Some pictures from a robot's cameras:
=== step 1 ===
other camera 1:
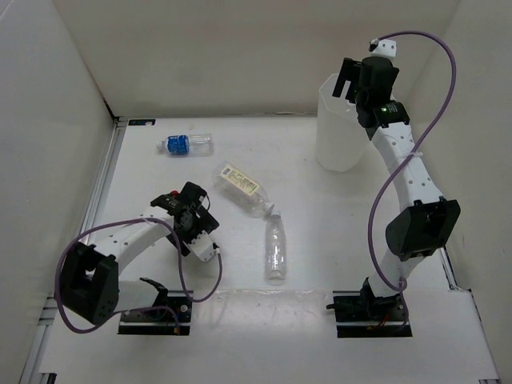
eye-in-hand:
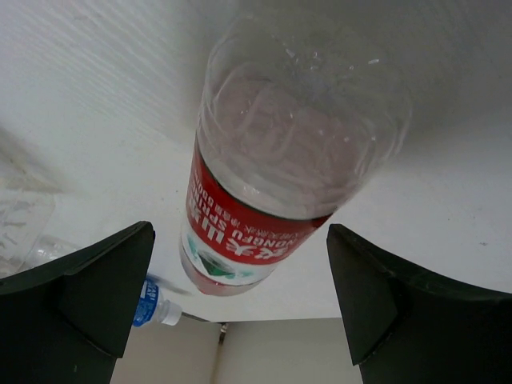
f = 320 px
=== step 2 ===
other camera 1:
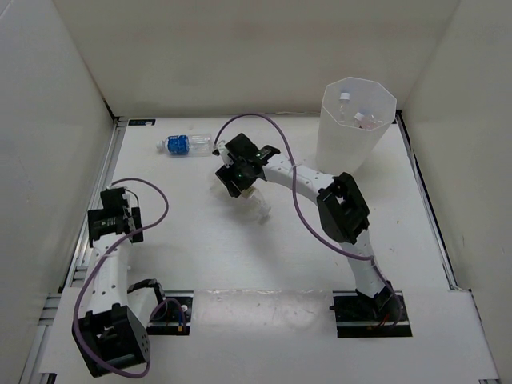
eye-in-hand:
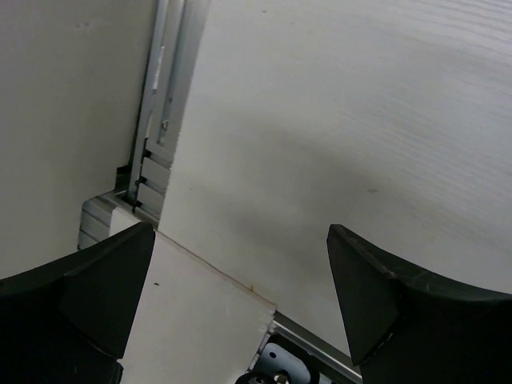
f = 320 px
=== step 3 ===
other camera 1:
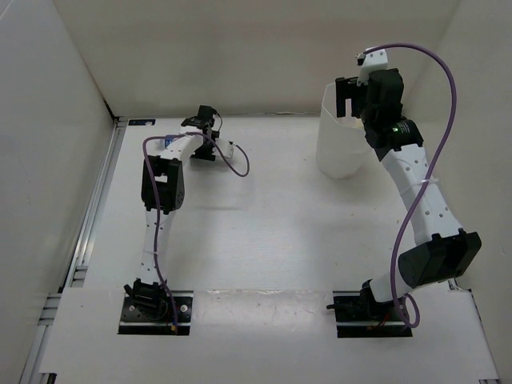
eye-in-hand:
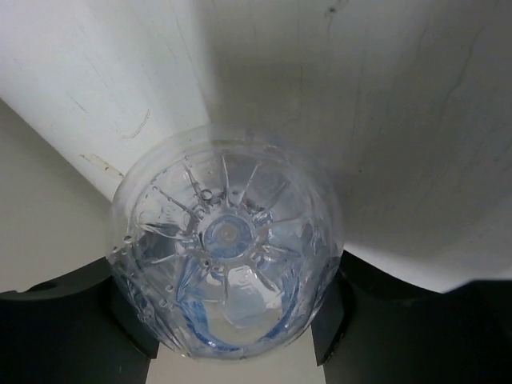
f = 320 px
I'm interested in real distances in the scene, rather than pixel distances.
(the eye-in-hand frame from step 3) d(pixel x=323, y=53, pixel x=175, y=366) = 0.470 meters
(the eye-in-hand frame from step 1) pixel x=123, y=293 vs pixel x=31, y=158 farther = Pixel x=31, y=158
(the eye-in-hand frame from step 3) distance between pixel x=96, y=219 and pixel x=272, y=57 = 0.290 meters
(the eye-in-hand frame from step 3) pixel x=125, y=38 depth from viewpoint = 0.092 meters
